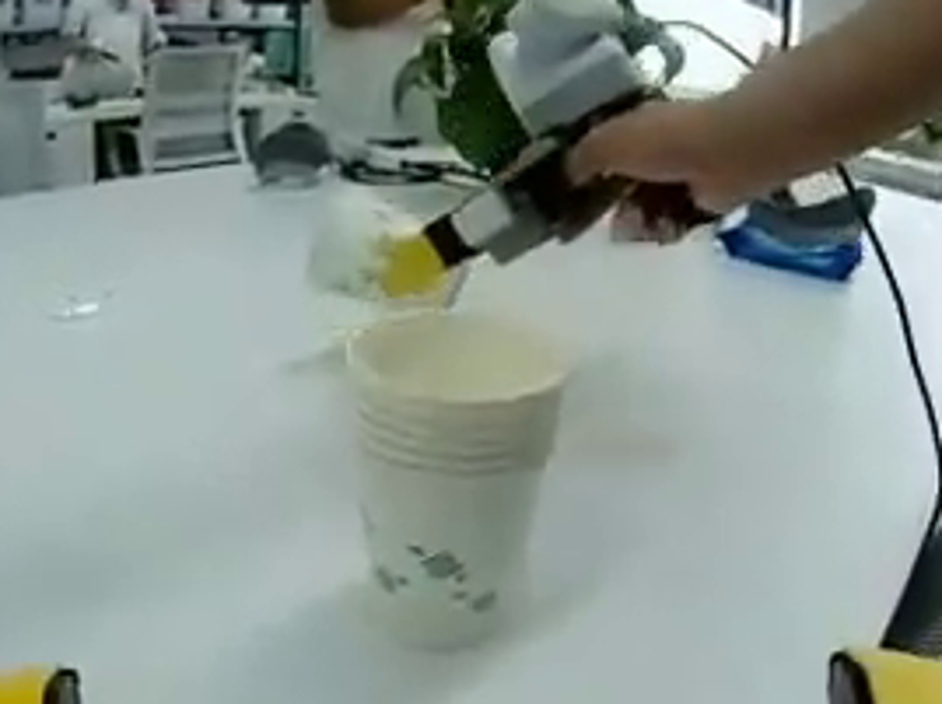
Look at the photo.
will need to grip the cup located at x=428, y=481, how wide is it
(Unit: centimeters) 5.7cm
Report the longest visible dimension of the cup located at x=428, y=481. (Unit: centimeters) 12.3cm
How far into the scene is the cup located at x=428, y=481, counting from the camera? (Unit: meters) 0.222m
